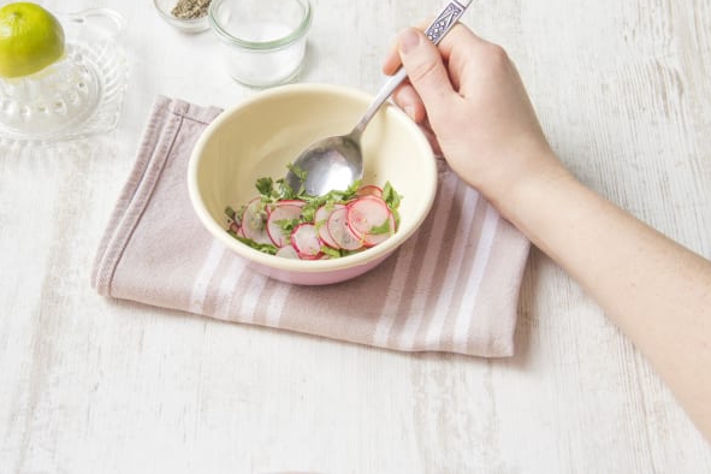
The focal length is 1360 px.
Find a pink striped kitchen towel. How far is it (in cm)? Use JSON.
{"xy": [362, 310], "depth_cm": 82.9}
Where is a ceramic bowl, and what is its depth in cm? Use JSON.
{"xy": [282, 141], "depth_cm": 89.2}
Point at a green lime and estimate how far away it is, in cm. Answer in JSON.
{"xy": [22, 40], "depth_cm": 88.6}
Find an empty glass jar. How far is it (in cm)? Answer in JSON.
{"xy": [262, 30], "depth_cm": 96.2}
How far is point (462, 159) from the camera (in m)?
0.85
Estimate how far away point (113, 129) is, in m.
0.94
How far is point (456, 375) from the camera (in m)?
0.82
